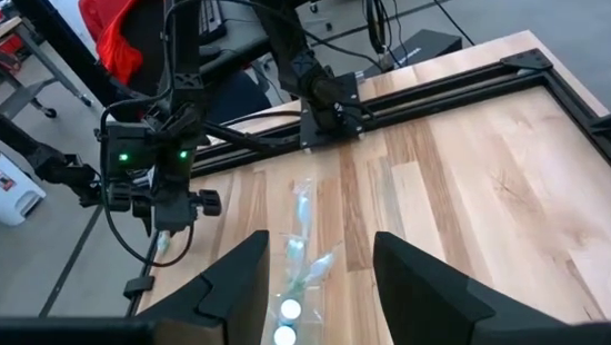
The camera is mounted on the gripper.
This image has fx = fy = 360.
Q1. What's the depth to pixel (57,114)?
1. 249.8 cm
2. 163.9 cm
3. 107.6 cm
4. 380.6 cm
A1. 4

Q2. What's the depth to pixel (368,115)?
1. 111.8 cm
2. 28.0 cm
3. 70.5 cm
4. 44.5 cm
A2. 3

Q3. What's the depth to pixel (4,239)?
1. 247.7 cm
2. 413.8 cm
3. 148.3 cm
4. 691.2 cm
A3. 1

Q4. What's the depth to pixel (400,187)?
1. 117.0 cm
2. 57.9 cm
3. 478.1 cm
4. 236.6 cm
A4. 2

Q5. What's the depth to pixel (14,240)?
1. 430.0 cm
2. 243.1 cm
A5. 2

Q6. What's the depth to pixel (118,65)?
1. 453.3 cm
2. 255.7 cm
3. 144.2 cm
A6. 3

